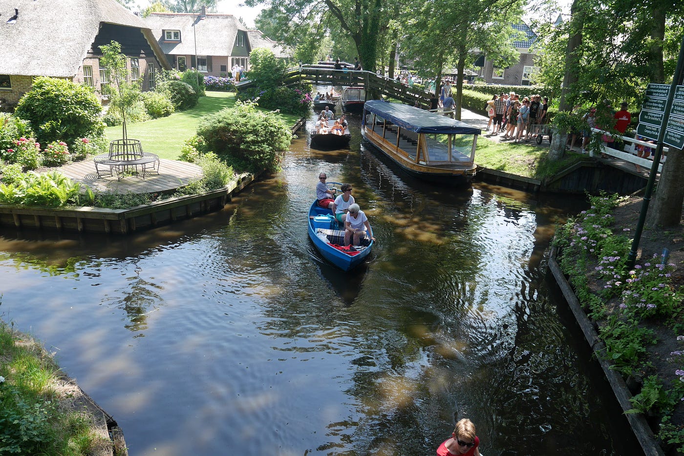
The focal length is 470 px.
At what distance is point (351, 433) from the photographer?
6.79 m

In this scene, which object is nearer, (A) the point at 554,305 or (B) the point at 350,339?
(B) the point at 350,339

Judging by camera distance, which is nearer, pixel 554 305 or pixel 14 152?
pixel 554 305

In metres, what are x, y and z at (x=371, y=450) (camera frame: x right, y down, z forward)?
(0.41, 3.07, 6.50)

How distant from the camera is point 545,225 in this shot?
1556 cm

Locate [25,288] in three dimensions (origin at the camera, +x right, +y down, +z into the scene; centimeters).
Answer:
(-676, 130, 1007)

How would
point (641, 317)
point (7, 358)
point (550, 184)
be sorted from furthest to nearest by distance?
point (550, 184) → point (641, 317) → point (7, 358)

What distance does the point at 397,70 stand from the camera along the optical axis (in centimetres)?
6581

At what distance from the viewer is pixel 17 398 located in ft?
17.8

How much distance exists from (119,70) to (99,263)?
394 inches

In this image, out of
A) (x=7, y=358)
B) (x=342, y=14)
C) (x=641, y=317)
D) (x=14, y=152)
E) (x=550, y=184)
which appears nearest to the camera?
(x=7, y=358)

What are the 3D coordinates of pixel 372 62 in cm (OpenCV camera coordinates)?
(240, -1319, 3762)

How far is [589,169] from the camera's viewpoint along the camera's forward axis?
18391 millimetres

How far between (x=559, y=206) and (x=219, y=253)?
12.5 metres

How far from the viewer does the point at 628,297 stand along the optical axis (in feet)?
27.1

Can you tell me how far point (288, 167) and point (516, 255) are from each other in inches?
453

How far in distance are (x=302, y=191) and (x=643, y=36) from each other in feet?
37.6

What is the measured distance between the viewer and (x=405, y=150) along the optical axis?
21.0 meters

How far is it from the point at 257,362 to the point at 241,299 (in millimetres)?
2268

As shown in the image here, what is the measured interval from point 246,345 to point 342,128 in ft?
62.0

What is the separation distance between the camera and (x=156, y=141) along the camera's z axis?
20.5m

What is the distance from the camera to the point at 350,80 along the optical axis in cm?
3534

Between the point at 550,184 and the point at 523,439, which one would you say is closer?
the point at 523,439
